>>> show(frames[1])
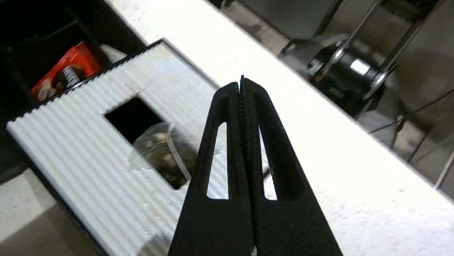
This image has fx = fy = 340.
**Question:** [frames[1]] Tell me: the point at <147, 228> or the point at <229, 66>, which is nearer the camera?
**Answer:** point at <147, 228>

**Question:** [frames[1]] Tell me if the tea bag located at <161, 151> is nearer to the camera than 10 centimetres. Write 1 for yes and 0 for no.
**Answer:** 0

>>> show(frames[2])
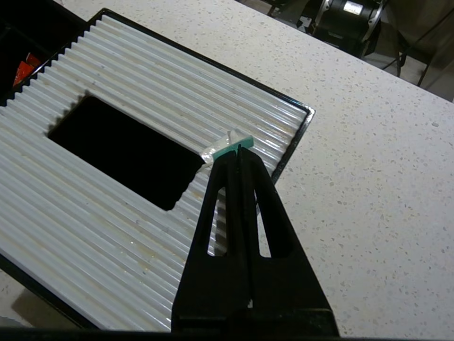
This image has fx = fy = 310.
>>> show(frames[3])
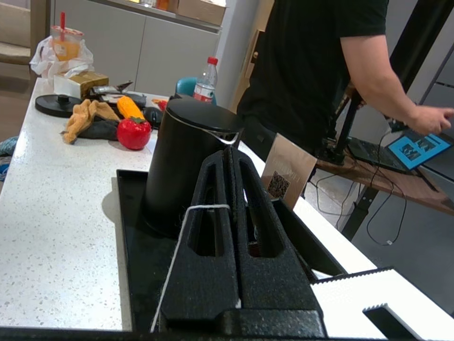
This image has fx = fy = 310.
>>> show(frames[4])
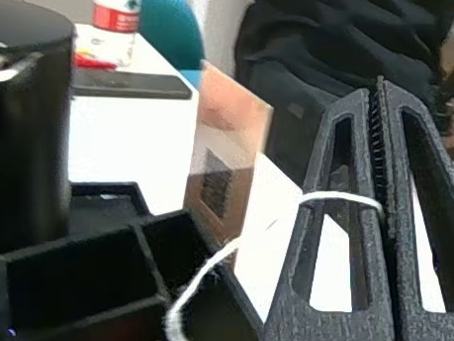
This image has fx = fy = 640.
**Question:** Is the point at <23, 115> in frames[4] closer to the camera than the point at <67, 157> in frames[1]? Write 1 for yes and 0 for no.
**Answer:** 0

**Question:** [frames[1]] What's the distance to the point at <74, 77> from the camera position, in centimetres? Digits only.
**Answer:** 32.7

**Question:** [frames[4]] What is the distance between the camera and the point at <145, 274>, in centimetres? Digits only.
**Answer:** 37.8

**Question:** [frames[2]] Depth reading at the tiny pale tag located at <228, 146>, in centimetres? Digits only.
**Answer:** 13.7

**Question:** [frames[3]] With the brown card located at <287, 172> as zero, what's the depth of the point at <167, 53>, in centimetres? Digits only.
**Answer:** 147.6

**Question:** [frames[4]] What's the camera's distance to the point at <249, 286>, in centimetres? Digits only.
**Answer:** 49.9

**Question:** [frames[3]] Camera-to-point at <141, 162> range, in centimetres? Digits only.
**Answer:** 64.6

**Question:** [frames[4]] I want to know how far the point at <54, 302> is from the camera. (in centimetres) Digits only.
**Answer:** 39.5

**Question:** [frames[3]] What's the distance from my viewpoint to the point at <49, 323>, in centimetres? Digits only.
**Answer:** 28.1

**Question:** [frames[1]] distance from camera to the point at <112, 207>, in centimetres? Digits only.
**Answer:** 18.6

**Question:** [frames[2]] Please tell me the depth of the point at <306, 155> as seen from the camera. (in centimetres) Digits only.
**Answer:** 31.9

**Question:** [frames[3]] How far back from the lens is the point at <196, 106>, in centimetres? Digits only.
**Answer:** 44.9

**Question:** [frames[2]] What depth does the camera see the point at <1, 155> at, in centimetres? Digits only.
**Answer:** 13.1

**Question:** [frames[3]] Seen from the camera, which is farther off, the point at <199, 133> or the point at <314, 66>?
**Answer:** point at <314, 66>

